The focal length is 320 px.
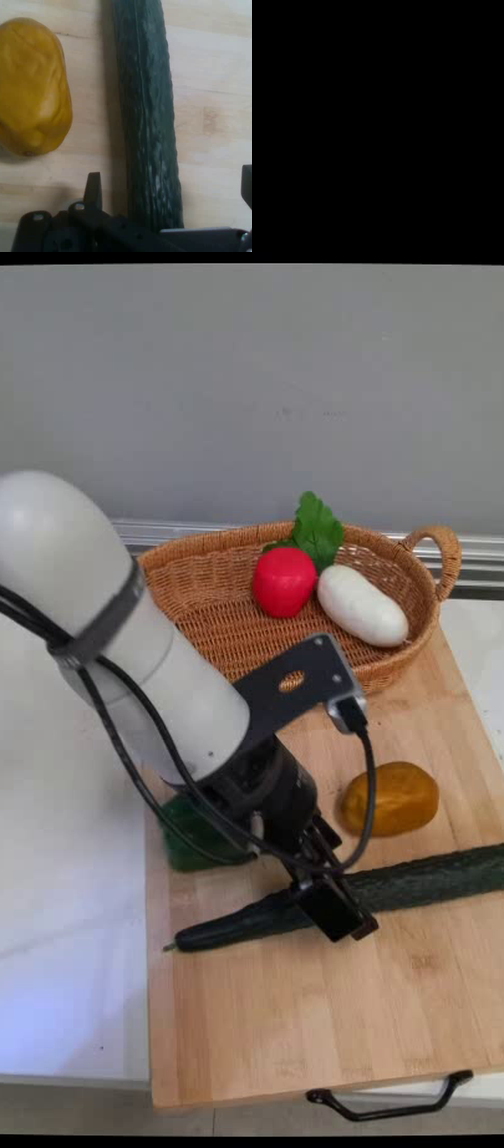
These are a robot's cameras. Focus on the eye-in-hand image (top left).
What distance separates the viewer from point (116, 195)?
225 millimetres

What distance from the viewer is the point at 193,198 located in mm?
239

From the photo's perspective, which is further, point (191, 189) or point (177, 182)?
point (191, 189)

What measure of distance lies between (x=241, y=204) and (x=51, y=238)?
0.179 m

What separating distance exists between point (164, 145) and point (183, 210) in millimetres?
61

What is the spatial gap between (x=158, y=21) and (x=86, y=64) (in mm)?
62

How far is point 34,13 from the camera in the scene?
0.247 m

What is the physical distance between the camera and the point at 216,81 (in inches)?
10.67

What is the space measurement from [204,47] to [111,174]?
0.137 metres

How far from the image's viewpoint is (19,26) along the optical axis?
0.186m

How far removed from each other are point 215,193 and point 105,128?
96mm

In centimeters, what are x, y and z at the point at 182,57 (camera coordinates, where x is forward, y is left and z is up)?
(27.0, -4.8, 5.8)

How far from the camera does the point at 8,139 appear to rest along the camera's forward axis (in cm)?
17.8

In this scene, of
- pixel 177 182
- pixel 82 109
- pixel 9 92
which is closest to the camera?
pixel 9 92

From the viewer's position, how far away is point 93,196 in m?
0.141

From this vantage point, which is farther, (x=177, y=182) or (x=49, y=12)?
(x=49, y=12)

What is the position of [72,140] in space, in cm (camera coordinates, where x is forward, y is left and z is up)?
(22.8, 3.8, -1.1)

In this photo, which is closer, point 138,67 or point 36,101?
point 36,101

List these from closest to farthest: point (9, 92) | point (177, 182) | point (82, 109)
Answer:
point (9, 92) → point (177, 182) → point (82, 109)

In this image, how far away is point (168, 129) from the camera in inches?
8.15

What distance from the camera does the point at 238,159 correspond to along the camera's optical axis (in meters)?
0.257

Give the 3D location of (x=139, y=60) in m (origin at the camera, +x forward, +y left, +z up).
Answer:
(0.218, -0.009, 0.045)

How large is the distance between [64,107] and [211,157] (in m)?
0.127
